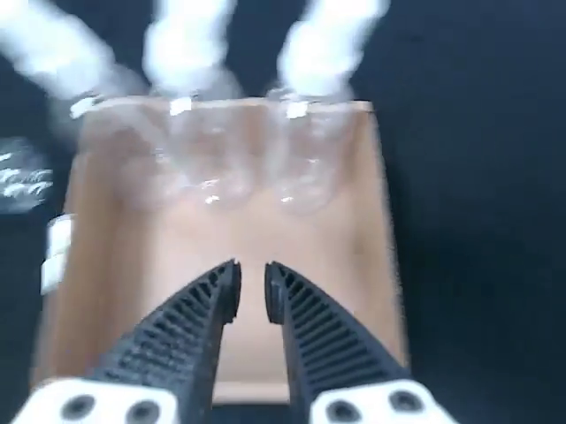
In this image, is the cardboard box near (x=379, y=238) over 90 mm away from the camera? Yes
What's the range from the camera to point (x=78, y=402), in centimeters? Around 7.5 cm.
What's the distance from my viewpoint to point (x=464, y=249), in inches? 9.3 in, roughly.
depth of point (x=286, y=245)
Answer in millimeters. Roughly 234 mm from the viewpoint.
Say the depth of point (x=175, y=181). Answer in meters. That's 0.246 m.
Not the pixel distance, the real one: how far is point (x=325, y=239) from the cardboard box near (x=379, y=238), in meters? Roughly 0.040 m in a straight line.
